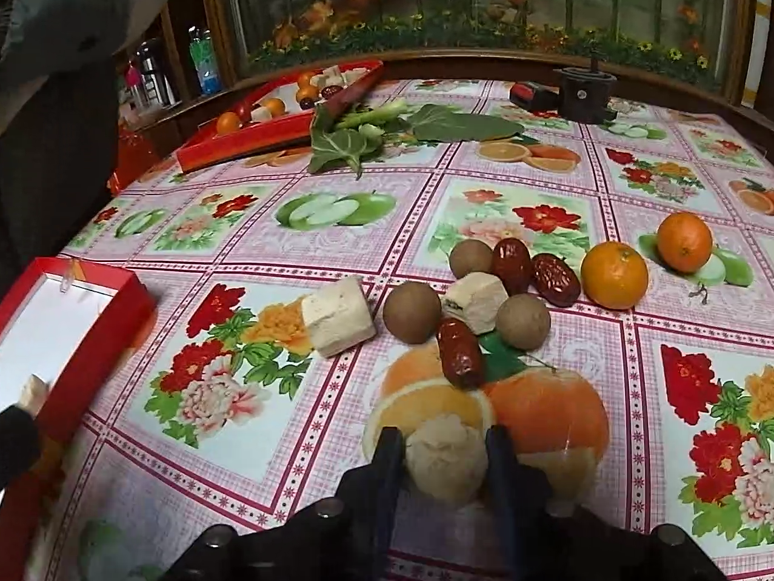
How long is the date at (463, 367) please? About 28 millimeters
Width across the brown ball at (413, 307), please. About 24 millimeters
What's the z-distance of the brown ball at (413, 307) from the camera? About 147 millimeters
I'm about to grab the date at (463, 367). How wide is it? About 16 millimeters
Can you tell whether the brown round fruit at (521, 318) is broader than 40 millimeters? Answer yes or no. No
